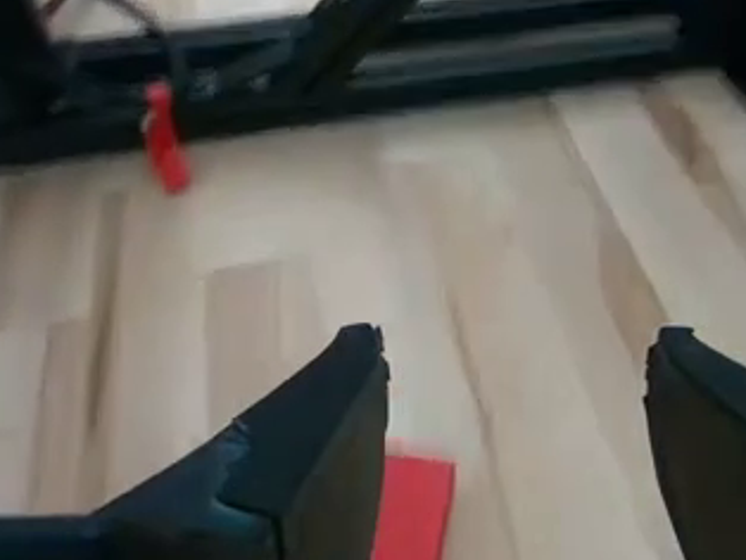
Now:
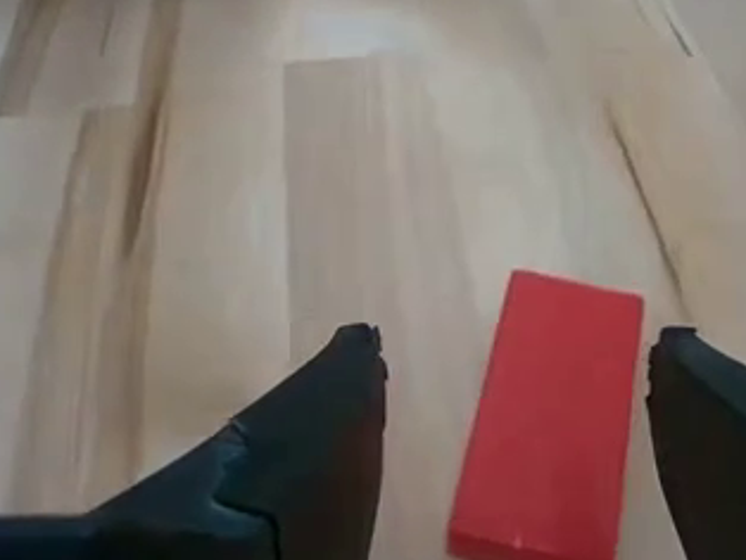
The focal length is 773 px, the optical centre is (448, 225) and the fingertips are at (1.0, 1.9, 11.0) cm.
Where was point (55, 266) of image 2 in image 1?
[36, 462]
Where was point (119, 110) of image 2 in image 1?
[78, 322]
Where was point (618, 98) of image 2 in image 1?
[457, 284]
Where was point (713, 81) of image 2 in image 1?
[529, 264]
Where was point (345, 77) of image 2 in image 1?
[253, 277]
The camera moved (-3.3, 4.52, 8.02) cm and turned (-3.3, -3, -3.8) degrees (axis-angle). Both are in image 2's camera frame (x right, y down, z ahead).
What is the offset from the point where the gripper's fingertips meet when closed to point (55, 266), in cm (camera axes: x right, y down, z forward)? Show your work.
In image 1: (36, 462)
Lens distortion: small
Without the rotation = (36, 462) rotated by (3.3, 3, 3.8) degrees = (79, 383)
Shift in y = 383 − 266 = 117 px
Pixels from centre = 383 − 225 = 158 px
Depth = (focal length × move down − pixels from centre × move ahead) ÷ shift = (773 × 4.52 − 158 × 8.02) ÷ 117 = (3493.96 − 1267.16) ÷ 117 = 2226.8 ÷ 117 = 19.0 cm
Right of the camera = (x − centre x) × depth ÷ focal length = (55 − 448) × 19.0 ÷ 773 = -9.7 cm
Down from the camera = (y − centre y) × depth ÷ focal length = (266 − 225) × 19.0 ÷ 773 = 1.0 cm
From the fingertips = (right, down, depth) − fingertips = (-9.7, 1.0, 19.0) − (1.0, 1.9, 11.0) = (-10.7, -0.9, 8.0) cm
Between the fingers? no
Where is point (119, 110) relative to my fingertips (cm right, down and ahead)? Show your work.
In image 1: (78, 322)
Lens distortion: small
Without the rotation = (78, 322) rotated by (3.3, 3, 3.8) degrees = (124, 253)
Shift in y = 253 − 110 = 143 px
Pixels from centre = 253 − 225 = 28 px
Depth = (focal length × move down − pixels from centre × move ahead) ÷ shift = (773 × 4.52 − 28 × 8.02) ÷ 143 = (3493.96 − 224.56) ÷ 143 = 3269.4 ÷ 143 = 22.9 cm
Right of the camera = (x − centre x) × depth ÷ focal length = (119 − 448) × 22.9 ÷ 773 = -9.7 cm
Down from the camera = (y − centre y) × depth ÷ focal length = (110 − 225) × 22.9 ÷ 773 = -3.4 cm
From the fingertips = (right, down, depth) − fingertips = (-9.7, -3.4, 22.9) − (1.0, 1.9, 11.0) = (-10.7, -5.3, 11.9) cm
Between the fingers? no
